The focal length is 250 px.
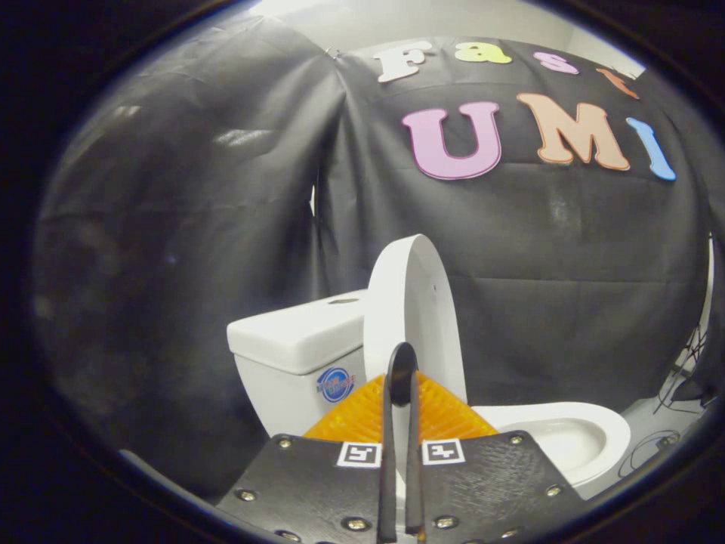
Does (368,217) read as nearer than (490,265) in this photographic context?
No

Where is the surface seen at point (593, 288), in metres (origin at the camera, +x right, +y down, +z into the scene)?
(0.633, 0.044, 0.461)

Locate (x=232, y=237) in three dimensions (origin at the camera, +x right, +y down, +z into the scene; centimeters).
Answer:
(-29.6, -9.0, 50.4)

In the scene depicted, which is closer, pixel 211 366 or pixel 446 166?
pixel 211 366

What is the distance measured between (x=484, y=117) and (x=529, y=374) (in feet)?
3.139

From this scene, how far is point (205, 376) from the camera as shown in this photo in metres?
0.423

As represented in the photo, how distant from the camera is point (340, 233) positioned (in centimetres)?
70.8

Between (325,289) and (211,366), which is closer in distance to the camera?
(211,366)

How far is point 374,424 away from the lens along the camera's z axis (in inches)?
3.36

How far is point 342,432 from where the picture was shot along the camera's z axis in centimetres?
8.0

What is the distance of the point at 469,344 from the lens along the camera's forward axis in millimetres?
656

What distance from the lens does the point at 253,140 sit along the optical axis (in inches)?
21.93

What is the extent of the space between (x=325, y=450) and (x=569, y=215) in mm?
777

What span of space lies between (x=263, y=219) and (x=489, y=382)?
2.718 ft

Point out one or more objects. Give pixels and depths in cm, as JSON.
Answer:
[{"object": "tank", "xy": [300, 336], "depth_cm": 17.9}]

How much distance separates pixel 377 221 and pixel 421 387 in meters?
0.695

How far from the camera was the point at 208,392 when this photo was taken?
41.8cm

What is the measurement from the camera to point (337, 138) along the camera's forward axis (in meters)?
0.764
